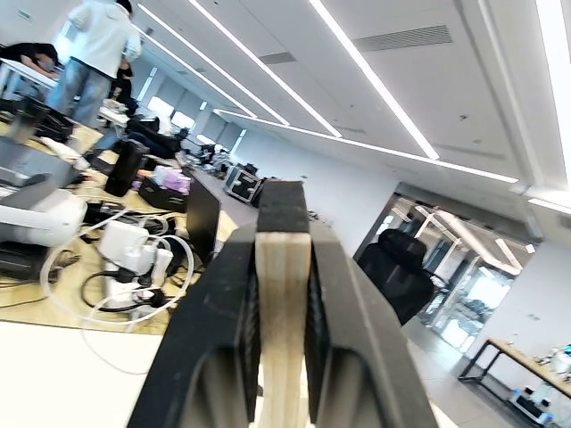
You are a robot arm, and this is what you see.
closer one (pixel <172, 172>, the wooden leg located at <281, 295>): The wooden leg located at <281, 295>.
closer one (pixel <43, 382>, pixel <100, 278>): Pixel <43, 382>.
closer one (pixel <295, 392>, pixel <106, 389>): Pixel <295, 392>.
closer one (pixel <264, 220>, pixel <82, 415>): Pixel <264, 220>.
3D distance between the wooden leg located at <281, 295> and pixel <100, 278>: 61.6 cm.
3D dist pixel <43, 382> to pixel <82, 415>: 6.4 cm.
